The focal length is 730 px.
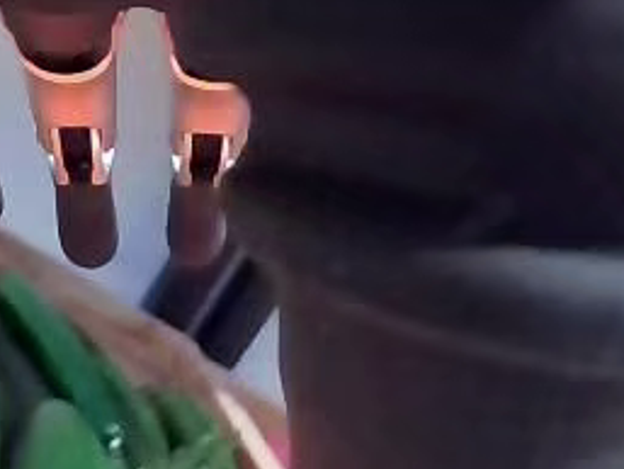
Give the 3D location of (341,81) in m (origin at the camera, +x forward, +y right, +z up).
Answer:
(0.054, 0.002, 0.010)

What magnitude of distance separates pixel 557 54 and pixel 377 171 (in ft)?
0.044

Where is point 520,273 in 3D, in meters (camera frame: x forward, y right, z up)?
(0.052, 0.014, -0.003)

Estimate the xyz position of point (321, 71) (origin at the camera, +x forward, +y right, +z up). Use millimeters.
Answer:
(55, 0, 11)

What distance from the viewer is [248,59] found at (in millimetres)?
58

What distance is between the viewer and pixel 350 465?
0.062 m

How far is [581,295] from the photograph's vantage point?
0.052 m

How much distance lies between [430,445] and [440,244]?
0.055 ft

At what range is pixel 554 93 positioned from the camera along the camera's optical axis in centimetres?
4.9

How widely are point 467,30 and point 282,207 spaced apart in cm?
1.8

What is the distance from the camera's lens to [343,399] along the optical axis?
6.1 cm

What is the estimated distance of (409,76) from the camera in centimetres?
5.2

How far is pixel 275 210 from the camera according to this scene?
59mm

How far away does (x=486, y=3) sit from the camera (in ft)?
0.162

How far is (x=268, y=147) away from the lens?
0.199ft
